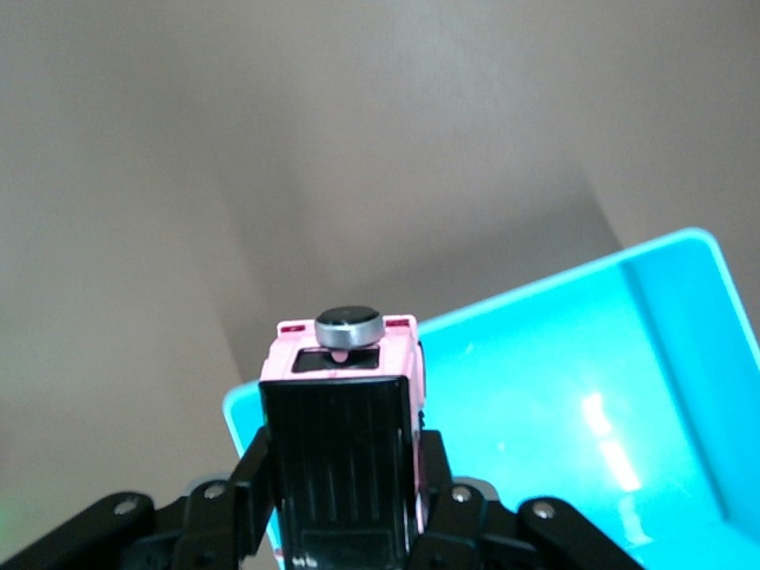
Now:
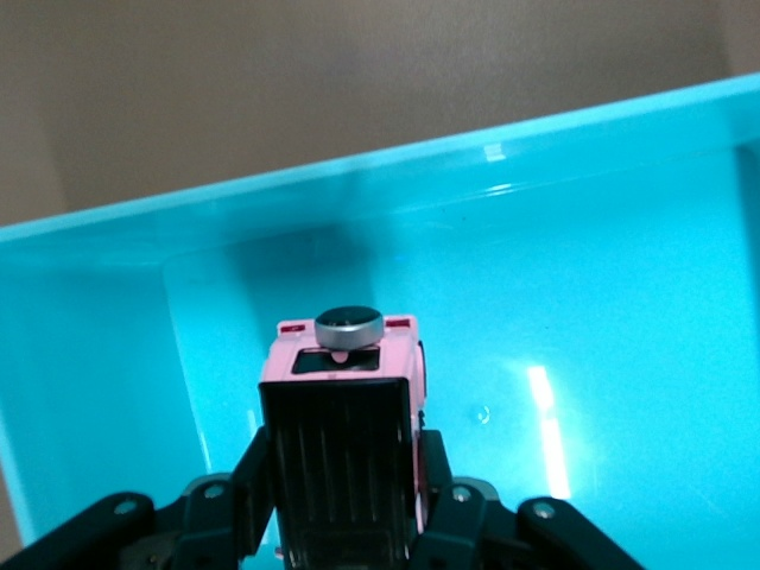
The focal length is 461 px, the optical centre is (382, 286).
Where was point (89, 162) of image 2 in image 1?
[242, 328]
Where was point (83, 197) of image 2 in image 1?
[241, 349]
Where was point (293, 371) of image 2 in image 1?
moved
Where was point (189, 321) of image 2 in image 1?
hidden
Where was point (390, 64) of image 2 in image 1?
[407, 246]
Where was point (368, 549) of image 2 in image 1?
moved
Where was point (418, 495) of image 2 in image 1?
moved
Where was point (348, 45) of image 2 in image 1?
[381, 240]
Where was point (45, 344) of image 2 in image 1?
hidden
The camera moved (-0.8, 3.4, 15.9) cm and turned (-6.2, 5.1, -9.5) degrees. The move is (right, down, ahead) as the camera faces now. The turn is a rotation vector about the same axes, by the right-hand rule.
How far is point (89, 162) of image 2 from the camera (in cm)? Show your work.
In image 1: (242, 328)
Lens distortion: small
Without the rotation = (242, 328) rotated by (6.2, -5.1, 9.5) degrees = (195, 251)
Disparity in x = 195 - 89 = 106 px
Pixels from centre = 195 - 382 = -187 px
Depth = (focal length · move right - pixels from centre · move ahead) / disparity = (461 · (-0.8) - (-187) · 15.9) / 106 = (-368.8 - (-2973.3)) / 106 = 2604.5 / 106 = 24.6 cm
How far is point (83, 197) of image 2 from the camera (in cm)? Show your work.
In image 1: (241, 349)
Lens distortion: small
Without the rotation = (241, 349) rotated by (6.2, -5.1, 9.5) degrees = (191, 272)
Disparity in x = 191 - 83 = 108 px
Pixels from centre = 191 - 382 = -191 px
Depth = (focal length · move right - pixels from centre · move ahead) / disparity = (461 · (-0.8) - (-191) · 15.9) / 108 = (-368.8 - (-3036.9)) / 108 = 2668.1 / 108 = 24.7 cm
